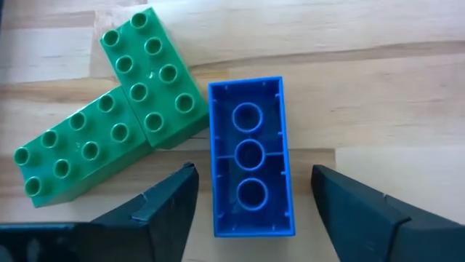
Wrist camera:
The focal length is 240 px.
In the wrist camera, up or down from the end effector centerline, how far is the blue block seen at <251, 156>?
up by 1.2cm
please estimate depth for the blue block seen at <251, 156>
about 10.0cm
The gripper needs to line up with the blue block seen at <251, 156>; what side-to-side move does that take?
left by 0.3cm
